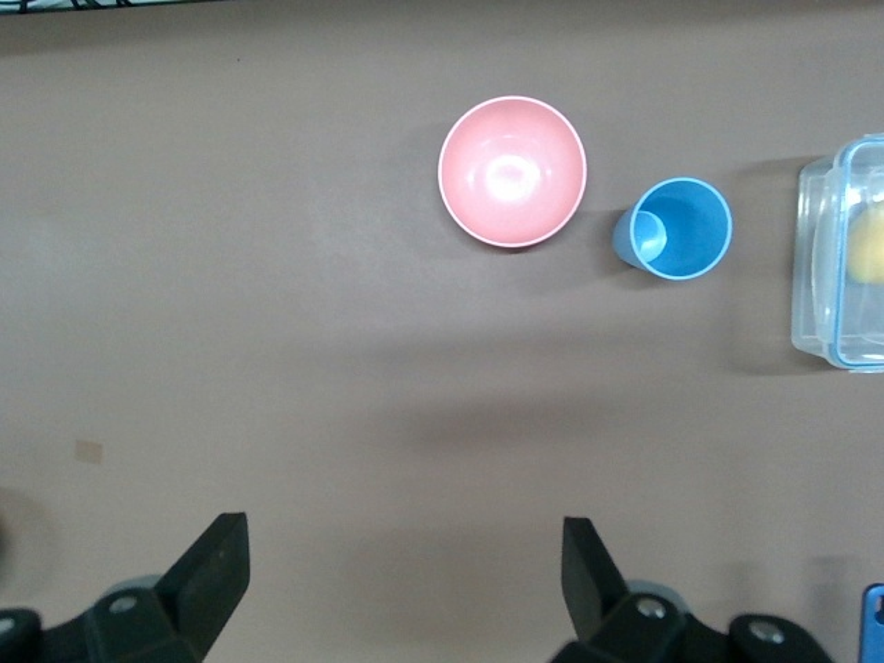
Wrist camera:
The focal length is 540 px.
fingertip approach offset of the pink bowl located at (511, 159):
386mm
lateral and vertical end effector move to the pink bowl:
right by 80mm; up by 188mm
